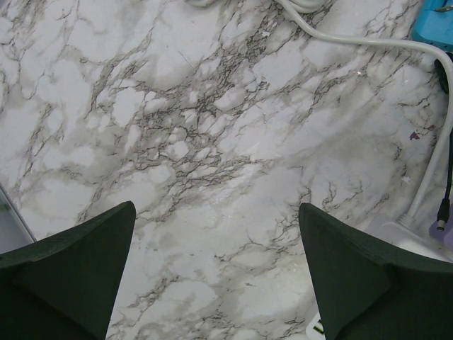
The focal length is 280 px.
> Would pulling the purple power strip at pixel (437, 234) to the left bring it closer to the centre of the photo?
Yes
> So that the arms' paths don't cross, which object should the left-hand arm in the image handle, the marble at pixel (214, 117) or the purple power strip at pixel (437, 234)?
The marble
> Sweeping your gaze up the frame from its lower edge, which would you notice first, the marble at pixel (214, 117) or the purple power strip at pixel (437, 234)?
The purple power strip
